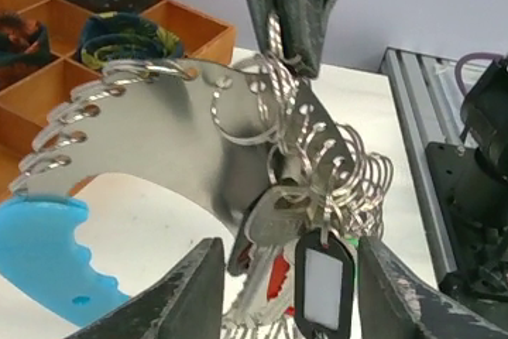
**Question:** To extend this photo's scene beyond the gripper, continuing away from the light blue sheath, should I add canvas on the left or right edge?
(A) left (B) right
**Answer:** B

**Question:** If the light blue sheath were slid sideways to the farther side edge of the photo, which edge would it reach, right or left?
(A) left (B) right
**Answer:** B

